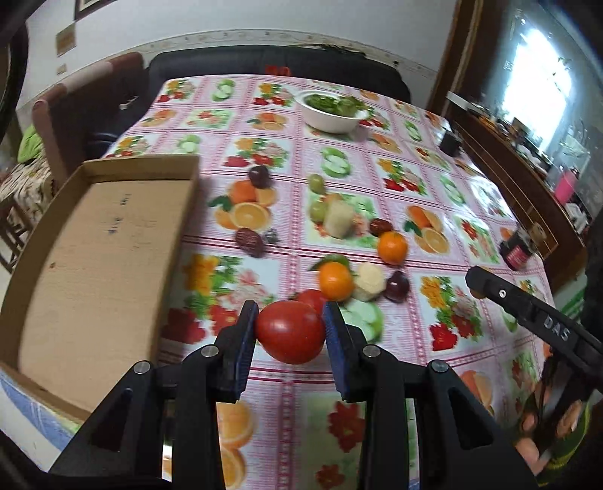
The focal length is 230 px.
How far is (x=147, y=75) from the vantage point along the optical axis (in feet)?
3.372

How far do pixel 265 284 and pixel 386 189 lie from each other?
0.784 ft

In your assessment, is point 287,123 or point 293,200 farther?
point 287,123

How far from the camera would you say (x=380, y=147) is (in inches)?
16.08

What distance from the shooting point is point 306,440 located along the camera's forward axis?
0.405ft

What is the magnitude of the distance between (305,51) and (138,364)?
168.5cm

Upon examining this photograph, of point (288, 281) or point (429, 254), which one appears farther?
point (429, 254)

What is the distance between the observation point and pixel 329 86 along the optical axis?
499mm

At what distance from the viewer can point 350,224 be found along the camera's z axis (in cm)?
24.1

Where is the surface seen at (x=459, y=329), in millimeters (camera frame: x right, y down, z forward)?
(184, 90, 191)

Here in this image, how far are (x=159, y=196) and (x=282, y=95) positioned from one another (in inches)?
15.33

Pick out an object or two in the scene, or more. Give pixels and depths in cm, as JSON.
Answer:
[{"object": "pale peeled chunk", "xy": [371, 283], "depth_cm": 19.2}, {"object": "tall pale chunk", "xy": [339, 219], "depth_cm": 23.5}, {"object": "open cardboard box", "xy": [98, 260], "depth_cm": 18.1}, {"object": "red tomato", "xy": [291, 332], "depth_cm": 10.0}, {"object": "dark plum", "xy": [398, 287], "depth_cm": 19.9}]

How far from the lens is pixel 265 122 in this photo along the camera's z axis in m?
0.411

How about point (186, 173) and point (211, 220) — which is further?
point (186, 173)

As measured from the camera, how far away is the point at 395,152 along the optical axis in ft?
1.340

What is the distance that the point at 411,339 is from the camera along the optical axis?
0.185 metres

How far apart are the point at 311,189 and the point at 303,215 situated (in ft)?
0.166

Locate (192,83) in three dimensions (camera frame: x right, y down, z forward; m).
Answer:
(-0.244, -0.410, 0.438)
